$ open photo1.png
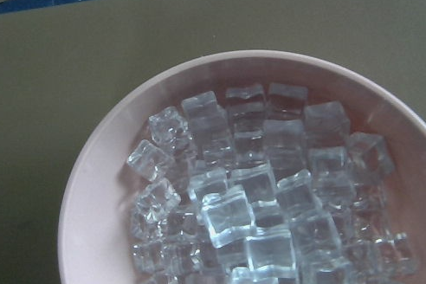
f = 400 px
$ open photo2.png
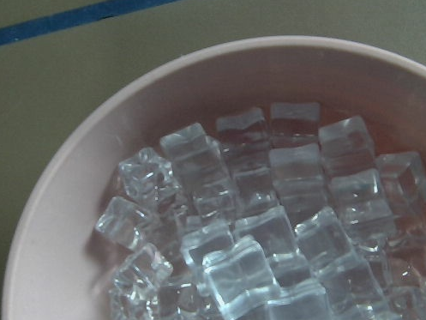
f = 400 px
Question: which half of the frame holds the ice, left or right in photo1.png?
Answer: left

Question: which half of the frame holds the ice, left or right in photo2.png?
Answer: right

